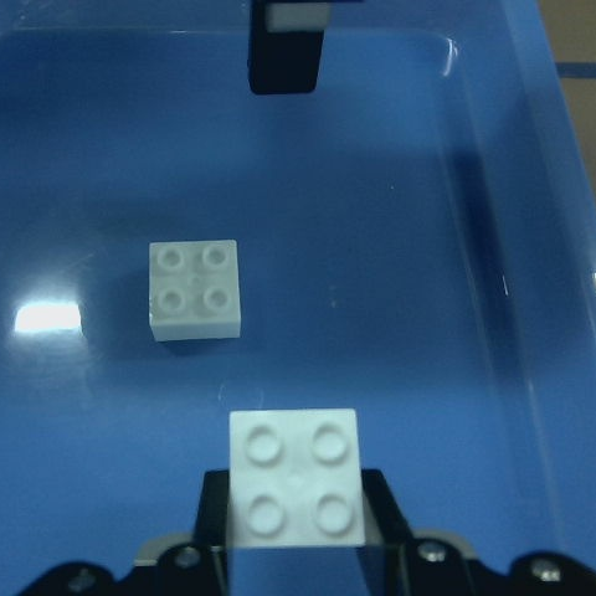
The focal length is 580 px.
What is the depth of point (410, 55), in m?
0.27
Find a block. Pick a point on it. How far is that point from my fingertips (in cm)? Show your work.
Where the fingertips would meet: at (292, 505), depth ≈ 16.0 cm
Block: at (294, 458), depth ≈ 14.0 cm
Forward = object depth − fingertip depth = 14.0 − 16.0 = -2.0 cm
Right of the fingertips ≈ -0.1 cm
Down from the fingertips ≈ -1.9 cm
Straight-line distance = √(forward² + right² + down²) = √((-2.0)² + (-0.1)² + (-1.9)²) = 2.8 cm
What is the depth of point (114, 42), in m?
0.27
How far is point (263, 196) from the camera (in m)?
0.24
